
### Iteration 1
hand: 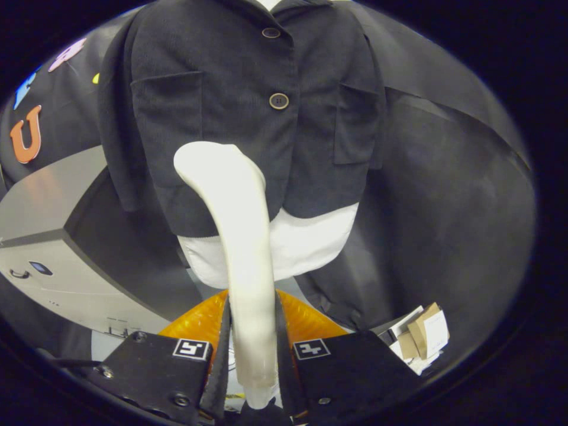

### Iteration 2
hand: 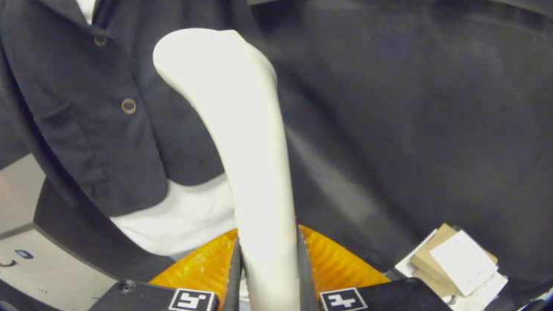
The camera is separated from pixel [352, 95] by 58.0 cm.
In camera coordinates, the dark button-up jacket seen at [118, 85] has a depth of 28.3 cm.
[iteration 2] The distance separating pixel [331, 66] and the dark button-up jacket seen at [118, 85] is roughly 49.3 cm.
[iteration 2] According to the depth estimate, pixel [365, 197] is 83.4 cm from the camera.
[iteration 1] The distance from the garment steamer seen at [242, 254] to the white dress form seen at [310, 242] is 25.0 cm.
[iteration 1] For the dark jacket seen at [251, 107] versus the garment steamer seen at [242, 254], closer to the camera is the garment steamer.
